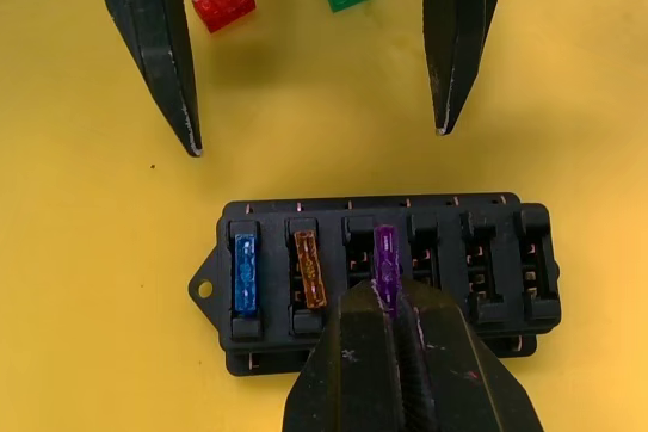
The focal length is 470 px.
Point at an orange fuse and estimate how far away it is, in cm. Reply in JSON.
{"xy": [308, 271], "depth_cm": 11.5}
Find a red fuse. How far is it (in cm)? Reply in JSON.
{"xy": [223, 4], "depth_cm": 15.4}
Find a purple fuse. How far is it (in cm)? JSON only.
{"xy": [383, 257], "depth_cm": 10.1}
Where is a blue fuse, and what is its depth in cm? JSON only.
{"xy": [245, 271], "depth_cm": 11.6}
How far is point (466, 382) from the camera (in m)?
0.064
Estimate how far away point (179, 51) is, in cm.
11.7
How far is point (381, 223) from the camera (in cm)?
12.3
